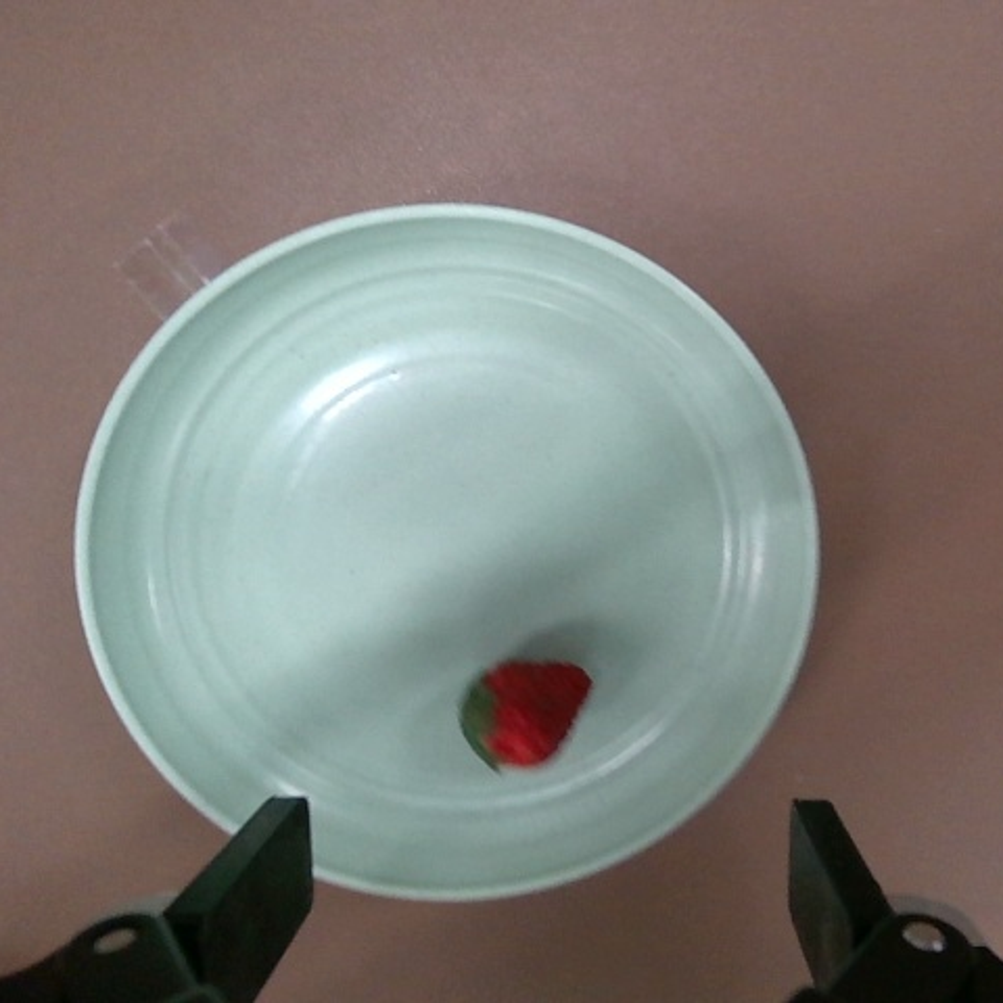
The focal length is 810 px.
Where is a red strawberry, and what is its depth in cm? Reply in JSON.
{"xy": [517, 715], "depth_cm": 22.5}
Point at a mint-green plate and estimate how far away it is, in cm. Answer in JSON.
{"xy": [437, 444], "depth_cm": 23.0}
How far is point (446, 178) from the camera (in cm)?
21.8
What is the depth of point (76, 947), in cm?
10.2
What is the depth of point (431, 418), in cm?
22.9
